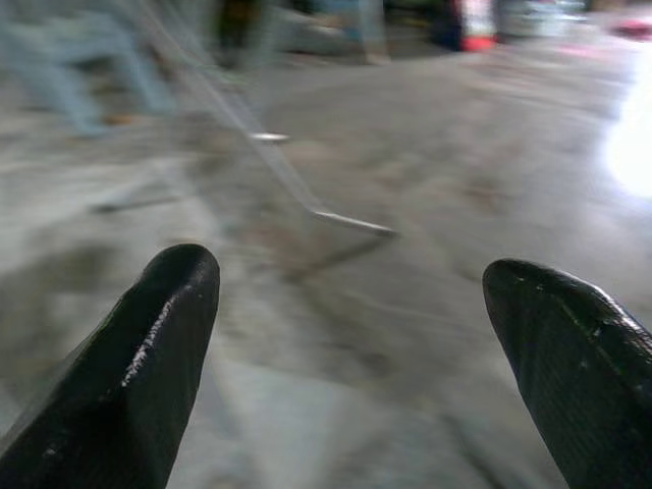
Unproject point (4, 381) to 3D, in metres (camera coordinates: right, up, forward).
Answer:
(-0.622, -0.265, 0.789)

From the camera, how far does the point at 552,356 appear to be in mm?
75

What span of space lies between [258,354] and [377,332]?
0.250 m

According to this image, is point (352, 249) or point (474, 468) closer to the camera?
point (474, 468)

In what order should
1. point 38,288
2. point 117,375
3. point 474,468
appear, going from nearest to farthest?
point 117,375 < point 474,468 < point 38,288

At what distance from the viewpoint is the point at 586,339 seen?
0.066m

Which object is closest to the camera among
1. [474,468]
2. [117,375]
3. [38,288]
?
[117,375]

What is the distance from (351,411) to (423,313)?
261 millimetres

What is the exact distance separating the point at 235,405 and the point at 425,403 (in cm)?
36.0

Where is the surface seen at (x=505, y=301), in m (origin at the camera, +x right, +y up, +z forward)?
(0.039, -0.013, 0.092)

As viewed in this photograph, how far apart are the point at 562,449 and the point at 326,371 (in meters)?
0.778

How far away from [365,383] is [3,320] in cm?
77.9

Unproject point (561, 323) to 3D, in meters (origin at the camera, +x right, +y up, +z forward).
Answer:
(0.040, -0.014, 0.072)

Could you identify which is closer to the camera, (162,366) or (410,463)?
(162,366)

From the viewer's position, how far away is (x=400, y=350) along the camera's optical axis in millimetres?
847

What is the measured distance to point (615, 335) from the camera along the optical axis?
63 millimetres

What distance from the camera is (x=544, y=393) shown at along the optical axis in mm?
78

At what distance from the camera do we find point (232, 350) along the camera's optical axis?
2.749 feet

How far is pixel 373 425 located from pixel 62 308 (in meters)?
0.707

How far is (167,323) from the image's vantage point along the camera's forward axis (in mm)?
68

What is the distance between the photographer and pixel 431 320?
2.927 feet

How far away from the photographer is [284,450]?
2.426ft

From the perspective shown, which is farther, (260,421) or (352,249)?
(352,249)
